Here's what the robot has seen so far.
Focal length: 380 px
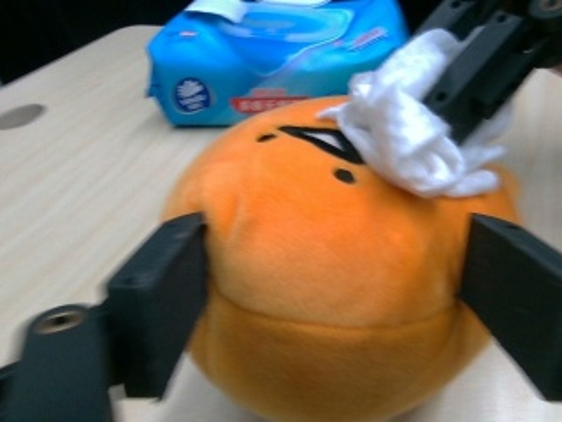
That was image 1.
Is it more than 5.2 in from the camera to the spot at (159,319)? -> no
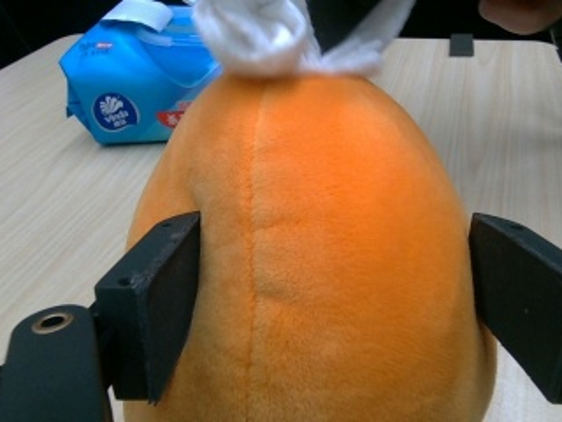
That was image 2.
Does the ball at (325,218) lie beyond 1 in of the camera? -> yes
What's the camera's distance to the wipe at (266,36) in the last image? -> ~3.5 in
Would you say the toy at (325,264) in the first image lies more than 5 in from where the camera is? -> no
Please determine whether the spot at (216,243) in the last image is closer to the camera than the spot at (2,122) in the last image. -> yes
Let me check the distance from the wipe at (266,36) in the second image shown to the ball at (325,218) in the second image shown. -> ~1.9 in
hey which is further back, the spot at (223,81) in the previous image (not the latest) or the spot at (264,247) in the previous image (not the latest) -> the spot at (223,81) in the previous image (not the latest)
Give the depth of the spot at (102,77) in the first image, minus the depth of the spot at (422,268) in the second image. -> 14.4 in
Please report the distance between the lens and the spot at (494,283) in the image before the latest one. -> ~3.1 in
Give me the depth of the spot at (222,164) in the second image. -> ~3.1 in
